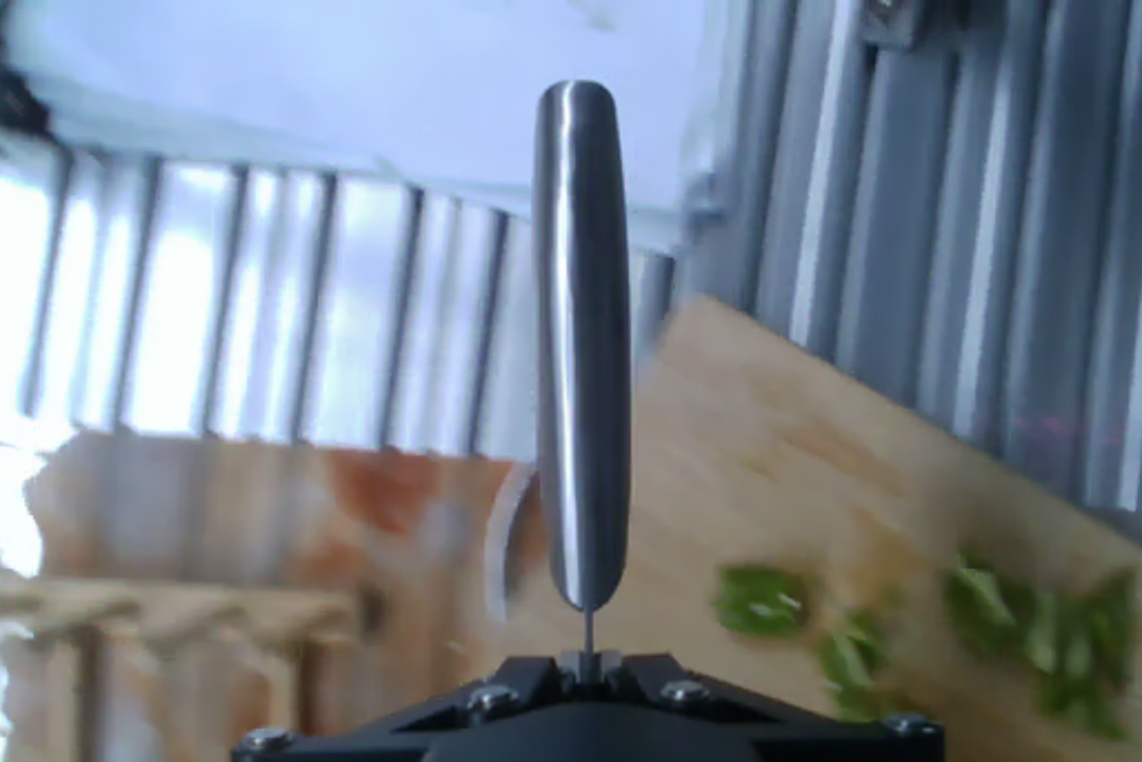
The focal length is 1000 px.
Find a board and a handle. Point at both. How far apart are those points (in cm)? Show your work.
Board: at (792, 476), depth ≈ 44.4 cm
Handle: at (580, 207), depth ≈ 15.2 cm
Gap across the image ≈ 10.8 cm
Depth gap = 44.4 - 15.2 = 29.2 cm
Distance = √(gap across the image² + depth gap²) = √(10.8² + 29.2²) = 31.1 cm
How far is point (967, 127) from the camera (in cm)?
47.1
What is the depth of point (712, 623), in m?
0.441
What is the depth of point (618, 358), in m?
0.156
